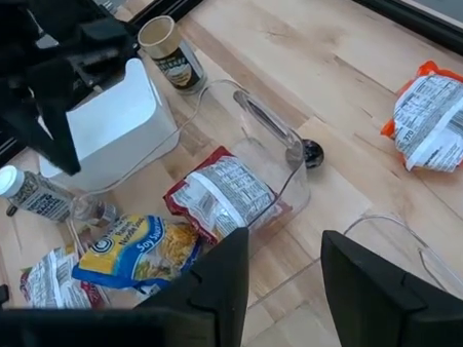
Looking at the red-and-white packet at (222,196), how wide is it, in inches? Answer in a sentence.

From the image, the width of the red-and-white packet at (222,196) is estimated at 3.7 in.

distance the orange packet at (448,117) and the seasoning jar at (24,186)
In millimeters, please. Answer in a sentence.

In the real scene, the orange packet at (448,117) and the seasoning jar at (24,186) are separated by 547 mm, point to point.

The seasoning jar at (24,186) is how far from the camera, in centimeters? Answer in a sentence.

From where the picture was taken, the seasoning jar at (24,186) is about 45.6 cm away.

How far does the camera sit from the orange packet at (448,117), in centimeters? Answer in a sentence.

In camera coordinates, the orange packet at (448,117) has a depth of 36.7 cm.

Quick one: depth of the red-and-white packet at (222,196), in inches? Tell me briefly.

The red-and-white packet at (222,196) sits 15.6 in from the camera.

